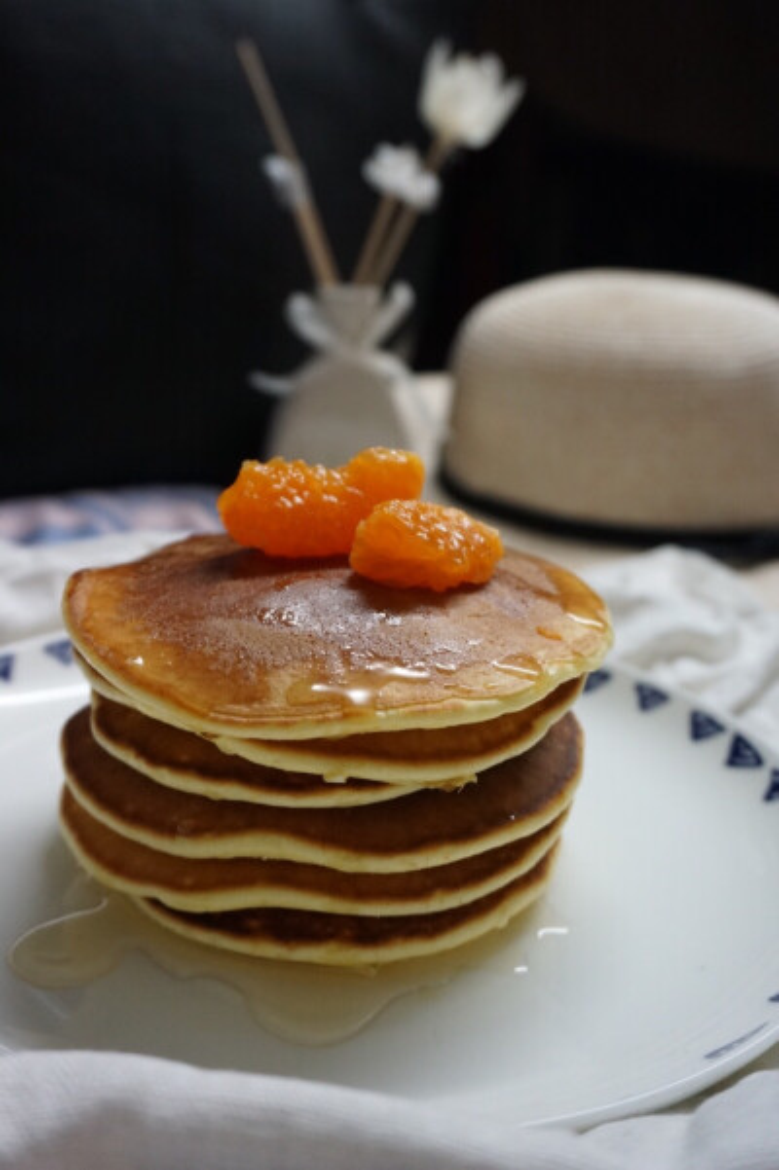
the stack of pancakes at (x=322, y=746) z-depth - 34.7 cm
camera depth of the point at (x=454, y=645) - 36.4 cm
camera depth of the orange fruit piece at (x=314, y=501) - 39.4 cm
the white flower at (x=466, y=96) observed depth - 66.8 cm
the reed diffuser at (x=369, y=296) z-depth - 69.9 cm
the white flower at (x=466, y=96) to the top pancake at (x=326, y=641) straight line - 36.2 cm
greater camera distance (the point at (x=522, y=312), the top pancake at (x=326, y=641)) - The point at (x=522, y=312)
